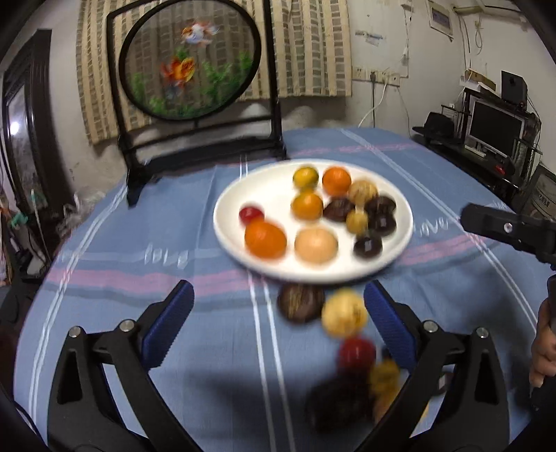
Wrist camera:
As the camera sees it, getting the red tomato at pixel 250,212 to the white plate at pixel 267,187 takes a move of 1.7 cm to the right, 4.3 cm up and 8.4 cm forward.
camera-frame move from the red tomato at pixel 250,212 to the larger orange at pixel 265,239: 2.2 cm to the right, 2.8 cm down and 5.0 cm back
